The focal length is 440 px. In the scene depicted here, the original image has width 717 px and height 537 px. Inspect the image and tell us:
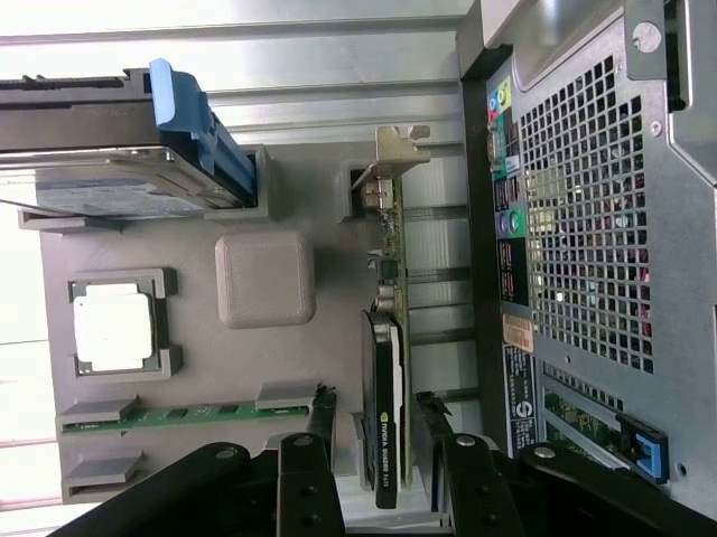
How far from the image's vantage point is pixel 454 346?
0.936ft

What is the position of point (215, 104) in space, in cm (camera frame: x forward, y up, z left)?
(27.0, 10.4, 8.7)

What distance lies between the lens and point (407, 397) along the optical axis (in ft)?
0.663

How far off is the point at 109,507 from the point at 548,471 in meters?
0.086

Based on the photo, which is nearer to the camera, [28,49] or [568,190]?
[568,190]

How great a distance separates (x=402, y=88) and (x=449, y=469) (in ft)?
0.796

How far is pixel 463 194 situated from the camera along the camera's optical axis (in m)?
0.281

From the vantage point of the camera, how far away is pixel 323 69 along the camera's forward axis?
0.273 metres

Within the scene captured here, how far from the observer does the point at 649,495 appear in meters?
0.083

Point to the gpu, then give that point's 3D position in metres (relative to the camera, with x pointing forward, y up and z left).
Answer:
(387, 382), at (0.200, -0.049, -0.013)

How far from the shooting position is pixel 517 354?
270 millimetres

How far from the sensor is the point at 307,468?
91 mm

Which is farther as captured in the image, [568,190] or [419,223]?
[419,223]

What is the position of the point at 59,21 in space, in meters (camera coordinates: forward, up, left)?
(0.263, 0.152, 0.179)

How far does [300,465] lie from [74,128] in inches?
4.12

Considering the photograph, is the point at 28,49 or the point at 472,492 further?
the point at 28,49

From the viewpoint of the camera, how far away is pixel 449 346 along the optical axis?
28.5 cm

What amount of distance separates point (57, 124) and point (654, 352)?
191mm
